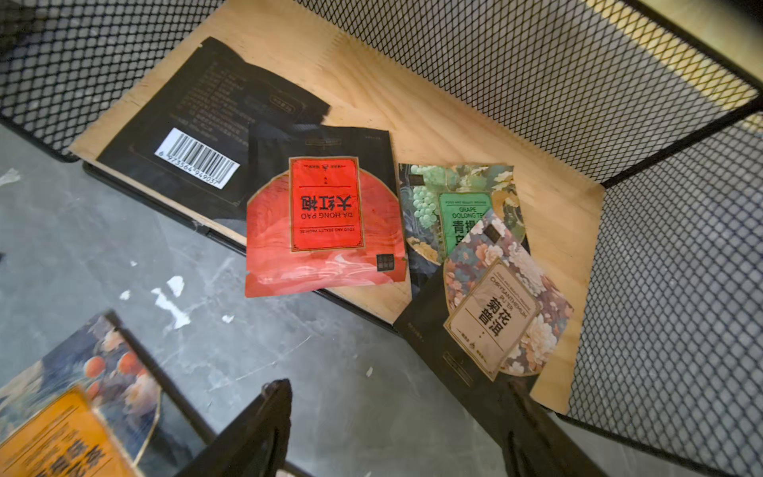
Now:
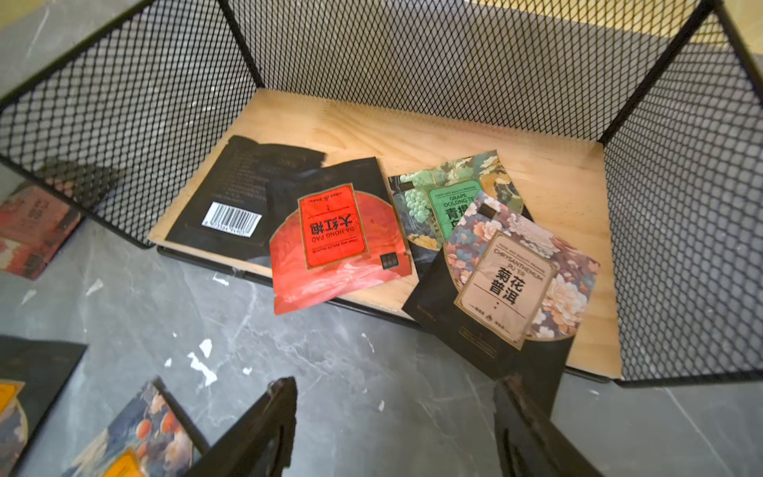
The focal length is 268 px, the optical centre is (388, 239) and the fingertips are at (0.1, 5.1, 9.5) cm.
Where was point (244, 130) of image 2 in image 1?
[226, 34]
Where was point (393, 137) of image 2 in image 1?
[411, 111]
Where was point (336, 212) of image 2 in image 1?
[334, 189]
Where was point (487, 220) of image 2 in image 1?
[490, 243]
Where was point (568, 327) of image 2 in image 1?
[536, 365]
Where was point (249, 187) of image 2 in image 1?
[227, 121]
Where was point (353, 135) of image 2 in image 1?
[366, 92]
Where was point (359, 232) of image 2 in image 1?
[357, 221]
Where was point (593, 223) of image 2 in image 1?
[577, 268]
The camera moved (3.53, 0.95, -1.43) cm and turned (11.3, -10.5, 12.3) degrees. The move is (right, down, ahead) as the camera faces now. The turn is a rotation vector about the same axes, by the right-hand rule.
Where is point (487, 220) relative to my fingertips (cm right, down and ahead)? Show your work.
Match in image 1: (490, 243)
Lens distortion: small
Corrected for the turn = (490, 243) rotated by (-11.3, 10.5, -12.3) degrees = (557, 269)
Shift in x = 557 − 487 = 70 px
Pixels from centre = 557 − 388 = 169 px
Depth = (focal length × move right − pixels from centre × move ahead) / shift = (268 × 3.53 − 169 × (-1.43)) / 70 = (946.04 − (-241.67)) / 70 = 1187.71 / 70 = 17.0 cm
Right of the camera = (x − centre x) × depth / focal length = (487 − 388) × 17.0 / 268 = 6.3 cm
Down from the camera = (y − centre y) × depth / focal length = (220 − 239) × 17.0 / 268 = -1.2 cm
From the fingertips = (right, down, depth) − fingertips = (6.3, -1.2, 17.0) − (0.1, 5.1, 9.5) = (6.2, -6.3, 7.5) cm
If I closed now, would that point be between the fingertips? no
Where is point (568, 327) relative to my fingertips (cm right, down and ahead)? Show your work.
Match in image 1: (536, 365)
Lens distortion: small
Corrected for the turn = (536, 365) rotated by (-11.3, 10.5, -12.3) degrees = (672, 411)
Shift in x = 672 − 568 = 104 px
Pixels from centre = 672 − 388 = 284 px
Depth = (focal length × move right − pixels from centre × move ahead) / shift = (268 × 3.53 − 284 × (-1.43)) / 104 = (946.04 − (-406.12)) / 104 = 1352.16 / 104 = 13.0 cm
Right of the camera ≈ 8.7 cm
Down from the camera ≈ 4.0 cm
From the fingertips = (right, down, depth) − fingertips = (8.7, 4.0, 13.0) − (0.1, 5.1, 9.5) = (8.6, -1.1, 3.5) cm
If I closed now, would that point be between the fingertips? no
